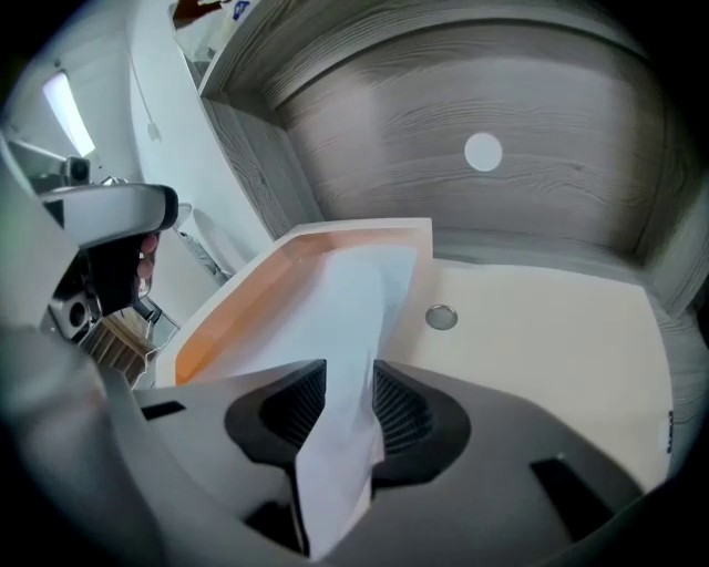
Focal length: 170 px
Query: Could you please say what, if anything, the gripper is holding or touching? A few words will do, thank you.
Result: A white, cloth-like sheet
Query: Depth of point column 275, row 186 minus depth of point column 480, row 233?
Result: Point column 275, row 186 is farther by 1.6 inches.
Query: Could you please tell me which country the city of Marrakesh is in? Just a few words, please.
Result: Morocco
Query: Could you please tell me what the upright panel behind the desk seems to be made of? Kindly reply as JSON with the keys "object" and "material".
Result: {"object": "upright panel behind the desk", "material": "wood or wood-effect board"}
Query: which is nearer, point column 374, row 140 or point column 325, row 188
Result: It's point column 374, row 140.
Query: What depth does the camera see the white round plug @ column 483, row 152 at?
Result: About 5.7 inches from the camera.
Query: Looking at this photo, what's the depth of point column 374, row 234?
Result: Around 7.9 inches.
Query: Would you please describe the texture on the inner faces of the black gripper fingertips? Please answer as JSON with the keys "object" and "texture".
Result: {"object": "black gripper fingertips", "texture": "ridged"}
